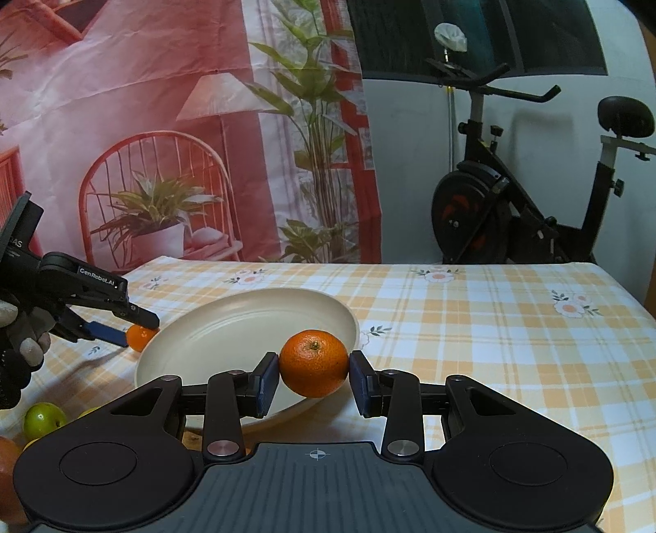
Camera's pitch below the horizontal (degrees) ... 21 deg
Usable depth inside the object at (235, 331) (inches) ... 0.8 inches
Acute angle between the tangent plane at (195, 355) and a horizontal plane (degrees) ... 4 deg
